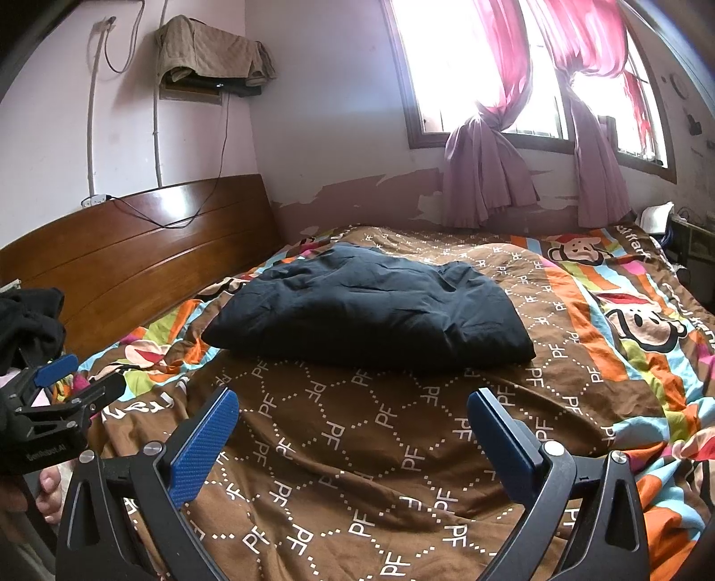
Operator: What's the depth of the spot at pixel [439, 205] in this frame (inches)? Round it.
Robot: 49 in
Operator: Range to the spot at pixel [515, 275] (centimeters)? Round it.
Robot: 59 cm
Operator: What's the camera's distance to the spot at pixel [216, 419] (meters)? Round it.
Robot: 0.09 m
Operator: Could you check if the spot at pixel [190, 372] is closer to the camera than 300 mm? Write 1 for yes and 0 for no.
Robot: 0
